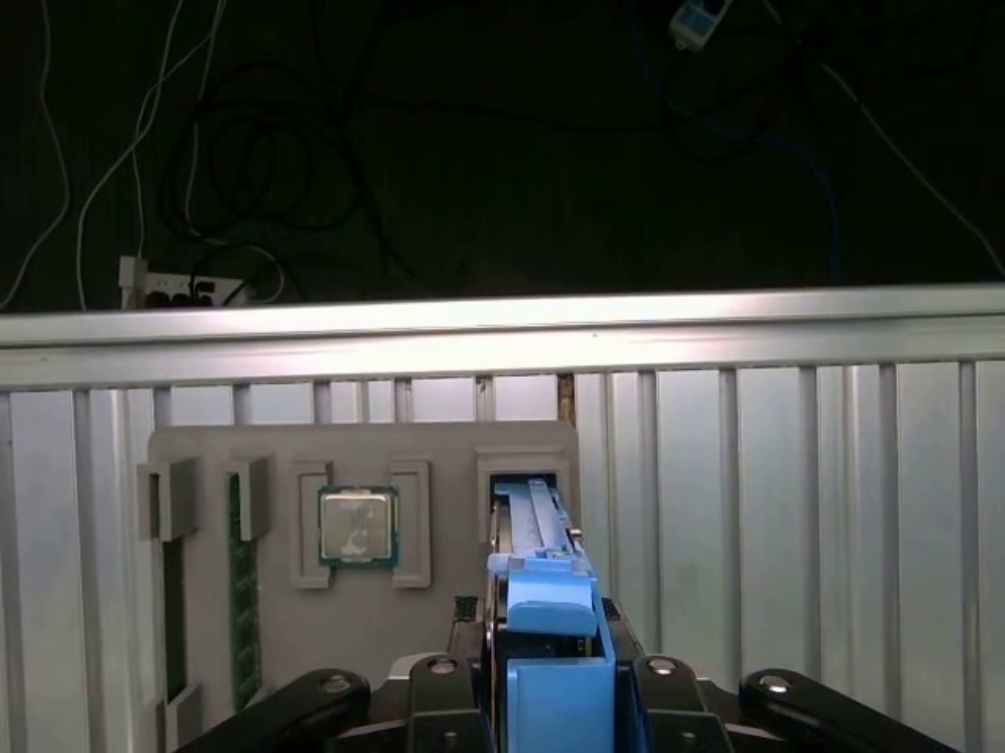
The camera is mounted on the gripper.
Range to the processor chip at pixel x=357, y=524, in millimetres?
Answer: 286 mm
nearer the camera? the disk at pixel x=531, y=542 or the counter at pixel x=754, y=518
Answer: The disk
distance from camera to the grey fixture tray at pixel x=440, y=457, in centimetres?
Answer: 29.6 cm
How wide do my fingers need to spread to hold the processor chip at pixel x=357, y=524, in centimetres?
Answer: 3.6 cm
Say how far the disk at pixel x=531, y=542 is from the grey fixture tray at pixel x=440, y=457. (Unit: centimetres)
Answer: 12.2 cm
